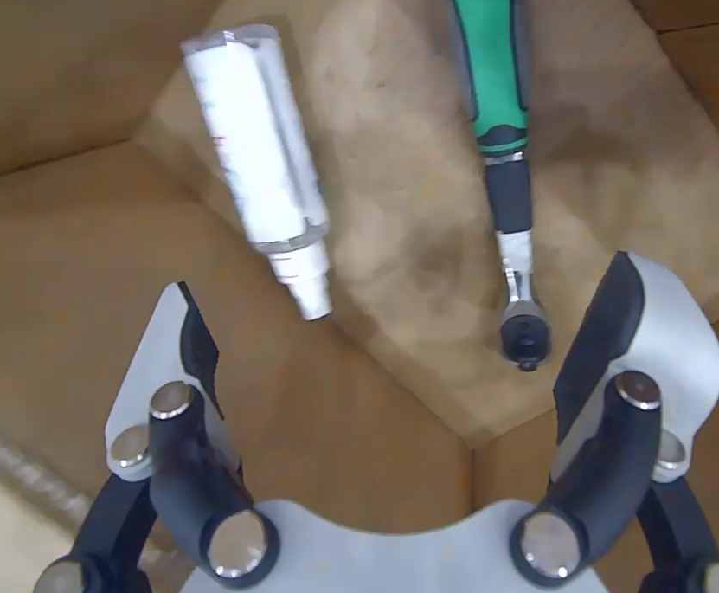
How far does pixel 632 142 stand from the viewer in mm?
169

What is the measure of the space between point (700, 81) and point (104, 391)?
25.8cm

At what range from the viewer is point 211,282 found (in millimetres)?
224

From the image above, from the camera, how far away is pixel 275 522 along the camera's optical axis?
2.69 inches

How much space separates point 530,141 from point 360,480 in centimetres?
18.4

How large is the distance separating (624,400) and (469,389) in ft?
0.668

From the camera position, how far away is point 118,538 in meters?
0.082

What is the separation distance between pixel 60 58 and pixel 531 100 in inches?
7.32

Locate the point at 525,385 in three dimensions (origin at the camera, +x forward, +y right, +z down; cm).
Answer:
(25.6, 10.2, 5.7)

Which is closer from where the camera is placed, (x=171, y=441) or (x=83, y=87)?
(x=171, y=441)

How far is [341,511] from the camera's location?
0.661ft

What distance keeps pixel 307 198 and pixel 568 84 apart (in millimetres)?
134

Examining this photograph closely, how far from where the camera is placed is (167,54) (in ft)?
0.623

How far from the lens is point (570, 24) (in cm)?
15.2

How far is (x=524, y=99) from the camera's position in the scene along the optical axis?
6.12 inches

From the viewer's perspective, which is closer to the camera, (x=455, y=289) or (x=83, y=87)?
(x=83, y=87)

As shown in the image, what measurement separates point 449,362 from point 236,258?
14.0cm

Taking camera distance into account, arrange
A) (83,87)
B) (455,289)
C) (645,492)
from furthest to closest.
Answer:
1. (455,289)
2. (83,87)
3. (645,492)

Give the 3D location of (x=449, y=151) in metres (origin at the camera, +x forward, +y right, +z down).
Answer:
(0.196, 0.043, -0.069)

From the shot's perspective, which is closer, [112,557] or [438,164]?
[112,557]

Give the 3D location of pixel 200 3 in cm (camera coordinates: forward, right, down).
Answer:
(17.5, -7.2, -12.8)

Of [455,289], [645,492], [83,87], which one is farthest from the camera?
[455,289]

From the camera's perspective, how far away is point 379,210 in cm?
22.2
